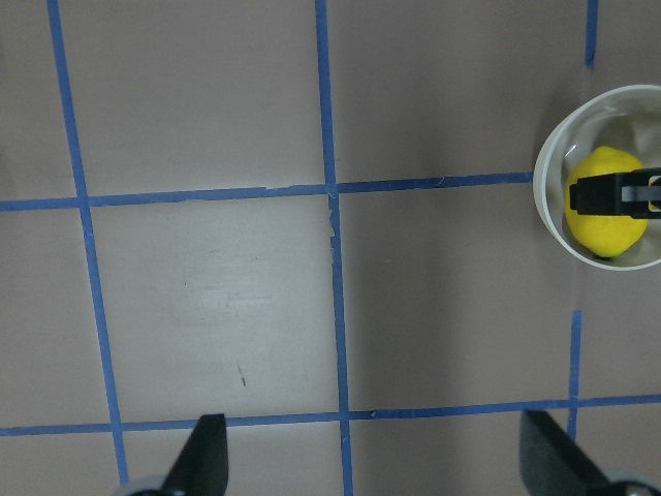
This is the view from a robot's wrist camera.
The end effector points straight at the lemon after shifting 0.221 m to the right and 0.041 m up.
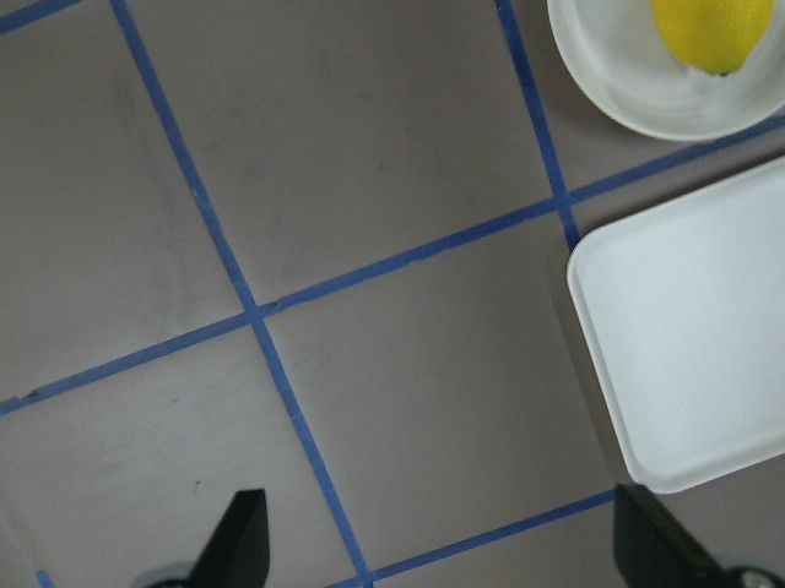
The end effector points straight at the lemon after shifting 0.174 m to the right and 0.189 m up.
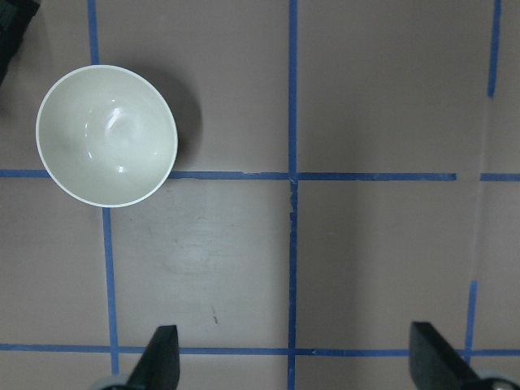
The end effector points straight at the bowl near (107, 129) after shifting 0.205 m to the left and 0.105 m up.
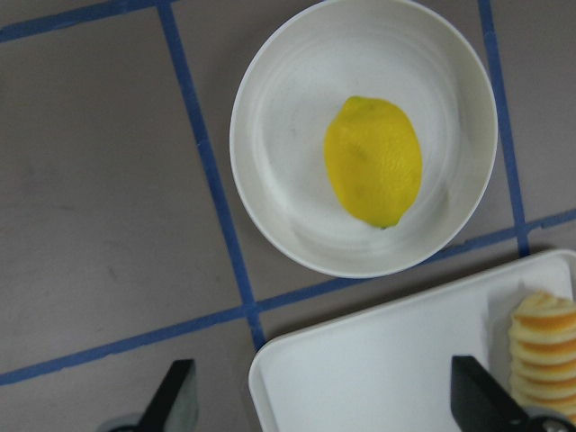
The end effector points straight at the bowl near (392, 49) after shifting 0.064 m to the right and 0.163 m up.
